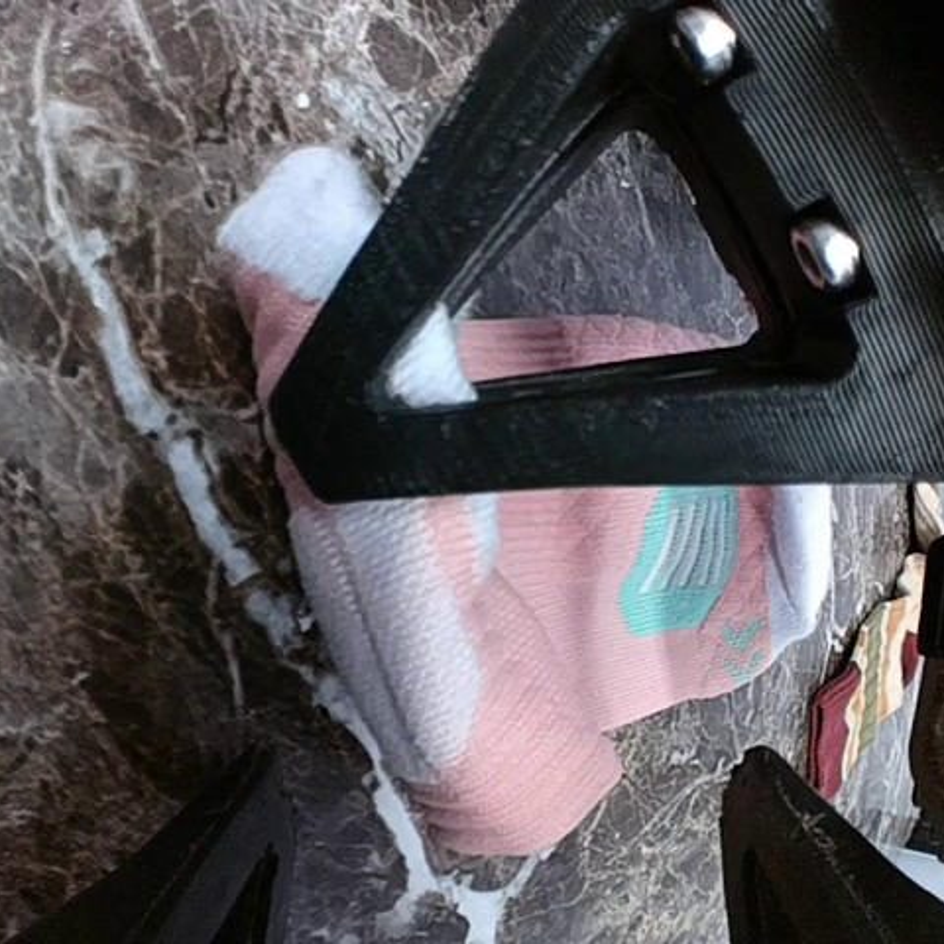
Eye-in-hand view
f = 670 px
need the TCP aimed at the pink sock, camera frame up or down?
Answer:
up
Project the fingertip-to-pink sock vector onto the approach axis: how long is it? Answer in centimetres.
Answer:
1.0
